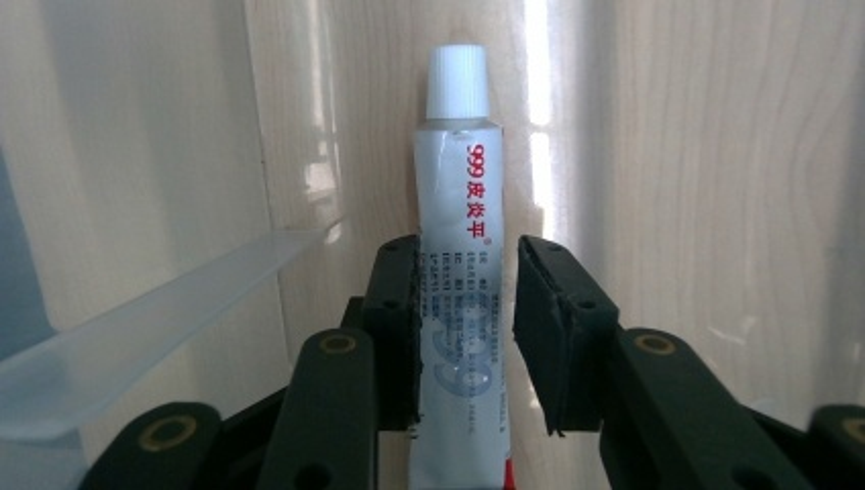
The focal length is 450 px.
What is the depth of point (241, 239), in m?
0.128
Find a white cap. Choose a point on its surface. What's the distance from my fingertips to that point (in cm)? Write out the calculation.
Where the fingertips would meet: at (466, 270), depth: about 11.2 cm
White cap: at (458, 101), depth: about 8.8 cm
Forward = object depth - fingertip depth = 8.8 - 11.2 = -2.4 cm
Right of the fingertips: about -0.4 cm
Down from the fingertips: about -3.5 cm
Total distance = sqrt(forward^2 + right^2 + down^2) = sqrt((-2.4)^2 + (-0.4)^2 + (-3.5)^2) = 4.3 cm
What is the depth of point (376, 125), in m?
0.121
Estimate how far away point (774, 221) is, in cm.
12.6
